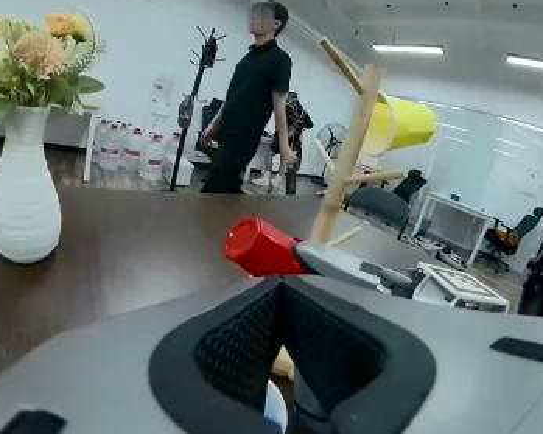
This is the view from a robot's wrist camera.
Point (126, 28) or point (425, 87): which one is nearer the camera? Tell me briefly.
Weighing point (126, 28) against point (425, 87) for camera distance, the nearer is point (126, 28).
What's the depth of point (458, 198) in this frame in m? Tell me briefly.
The z-distance from the camera to point (458, 198) is 3.06 m.
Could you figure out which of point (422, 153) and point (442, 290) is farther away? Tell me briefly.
As for point (422, 153) and point (442, 290), the farther away is point (422, 153).
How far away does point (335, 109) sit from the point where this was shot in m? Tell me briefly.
The range from the camera to point (335, 109) is 4.75 m.
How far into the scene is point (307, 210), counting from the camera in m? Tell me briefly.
In camera coordinates, point (307, 210) has a depth of 0.79 m.
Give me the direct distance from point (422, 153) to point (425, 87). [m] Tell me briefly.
Straight-line distance, point (422, 153) to point (425, 87): 1.30 m.
